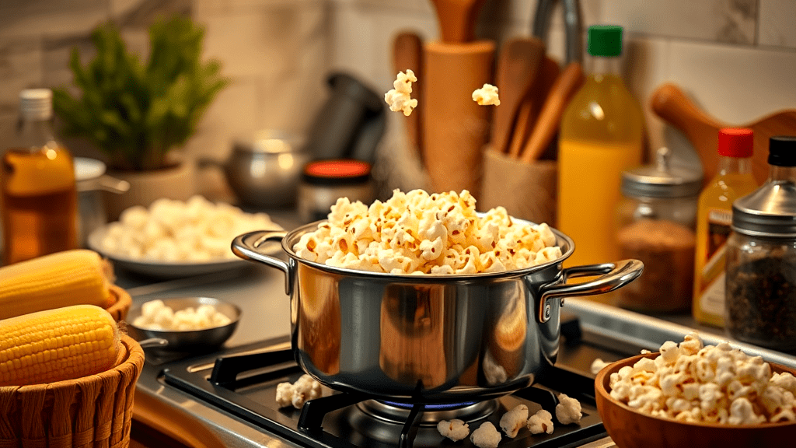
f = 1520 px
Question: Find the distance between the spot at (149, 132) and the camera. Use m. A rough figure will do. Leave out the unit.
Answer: 1.7

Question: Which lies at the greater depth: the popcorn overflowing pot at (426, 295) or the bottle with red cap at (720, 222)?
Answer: bottle with red cap

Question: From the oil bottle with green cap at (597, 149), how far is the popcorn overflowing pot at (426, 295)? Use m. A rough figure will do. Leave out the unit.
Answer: 0.4

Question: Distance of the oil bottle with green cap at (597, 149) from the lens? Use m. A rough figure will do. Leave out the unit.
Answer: 1.5

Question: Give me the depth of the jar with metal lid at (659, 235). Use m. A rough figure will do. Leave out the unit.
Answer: 1.4

